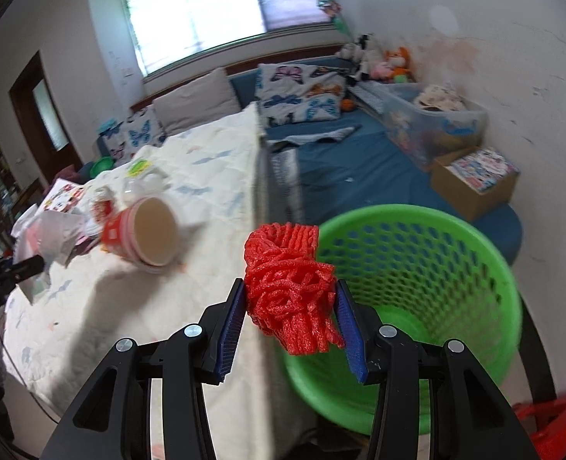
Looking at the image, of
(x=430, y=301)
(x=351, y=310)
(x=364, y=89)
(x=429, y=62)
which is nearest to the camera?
(x=351, y=310)

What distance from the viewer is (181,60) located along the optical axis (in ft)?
5.91

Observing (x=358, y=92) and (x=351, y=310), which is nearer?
(x=351, y=310)

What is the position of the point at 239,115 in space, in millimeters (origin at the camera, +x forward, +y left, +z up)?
(570, 117, 301)

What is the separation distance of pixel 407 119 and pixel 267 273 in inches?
33.78

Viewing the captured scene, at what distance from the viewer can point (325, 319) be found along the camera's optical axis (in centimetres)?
10.1

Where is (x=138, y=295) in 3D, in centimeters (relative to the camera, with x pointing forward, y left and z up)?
(23.3, 16.8, -7.6)

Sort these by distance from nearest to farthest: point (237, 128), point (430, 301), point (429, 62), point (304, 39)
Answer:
point (430, 301)
point (237, 128)
point (429, 62)
point (304, 39)

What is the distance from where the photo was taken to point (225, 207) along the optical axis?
1.010 ft

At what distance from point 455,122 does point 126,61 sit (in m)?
2.63

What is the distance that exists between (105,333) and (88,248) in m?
0.21

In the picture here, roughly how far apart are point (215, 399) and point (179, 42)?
9.009 feet

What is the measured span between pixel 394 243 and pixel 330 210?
0.41 meters

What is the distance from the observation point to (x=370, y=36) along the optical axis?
3.397 feet

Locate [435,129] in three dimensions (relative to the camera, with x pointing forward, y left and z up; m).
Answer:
(0.608, -0.495, 0.326)

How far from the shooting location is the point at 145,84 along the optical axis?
1866 mm

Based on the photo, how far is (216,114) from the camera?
4.652ft

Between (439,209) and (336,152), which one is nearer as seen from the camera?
(439,209)

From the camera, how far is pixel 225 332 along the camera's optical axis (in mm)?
79

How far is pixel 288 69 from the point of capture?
129.7cm

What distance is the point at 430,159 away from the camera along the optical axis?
27.32 inches

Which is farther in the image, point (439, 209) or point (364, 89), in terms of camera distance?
point (364, 89)

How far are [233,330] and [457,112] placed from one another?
2.753ft
